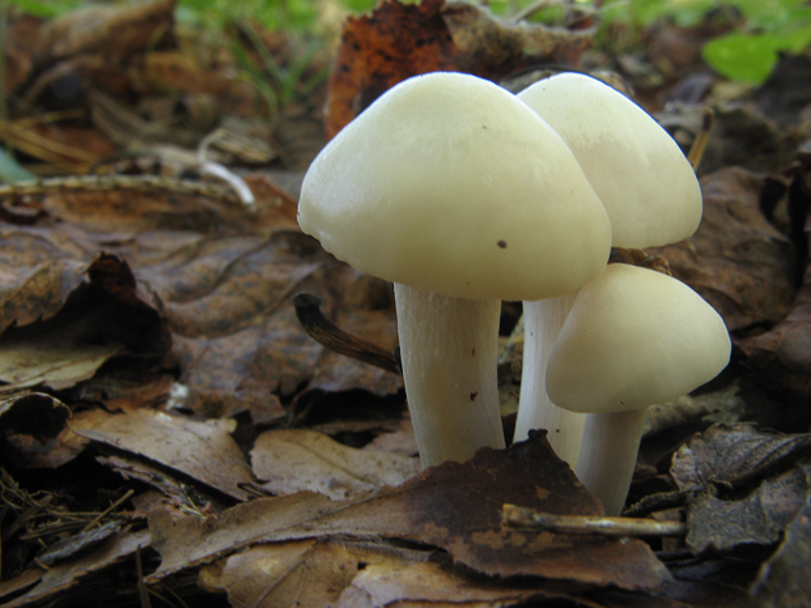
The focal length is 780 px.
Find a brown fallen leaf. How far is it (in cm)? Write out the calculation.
Location: (436, 523)
Opposite edges: (149, 523), (648, 547)
Apparent size = sqrt((648 - 149)^2 + (547 - 523)^2) = 500 px
True size: about 7.8 cm
Depth = focal length * true size / apparent size = 780 * 7.8 / 500 = 12.2 cm
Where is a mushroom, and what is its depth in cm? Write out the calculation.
Location: (455, 237)
Opposite edges: (440, 72), (471, 453)
Apparent size = sqrt((471 - 440)^2 + (453 - 72)^2) = 382 px
True size: about 5.3 cm
Depth = focal length * true size / apparent size = 780 * 5.3 / 382 = 10.8 cm
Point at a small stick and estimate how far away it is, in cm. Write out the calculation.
Location: (587, 523)
Opposite edges: (501, 518), (686, 531)
Apparent size = sqrt((686 - 501)^2 + (531 - 518)^2) = 185 px
True size: about 2.6 cm
Depth = focal length * true size / apparent size = 780 * 2.6 / 185 = 11.0 cm
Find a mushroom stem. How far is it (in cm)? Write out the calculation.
Location: (450, 373)
Opposite edges: (437, 293), (462, 460)
Apparent size = sqrt((462 - 437)^2 + (460 - 293)^2) = 169 px
True size: about 2.9 cm
Depth = focal length * true size / apparent size = 780 * 2.9 / 169 = 13.4 cm
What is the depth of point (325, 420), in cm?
17.7
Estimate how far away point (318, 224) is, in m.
0.113
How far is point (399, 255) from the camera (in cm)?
10.4
